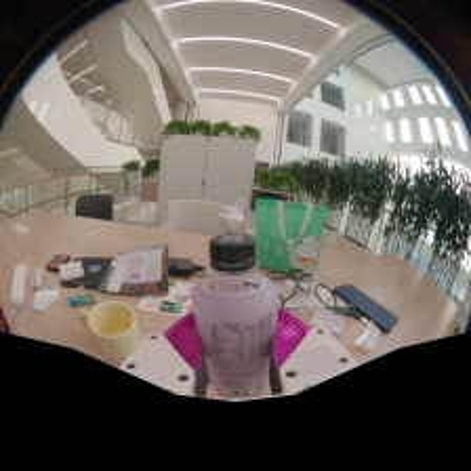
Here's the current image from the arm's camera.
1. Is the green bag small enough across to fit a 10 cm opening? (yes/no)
no
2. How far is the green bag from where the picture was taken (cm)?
63.1 cm
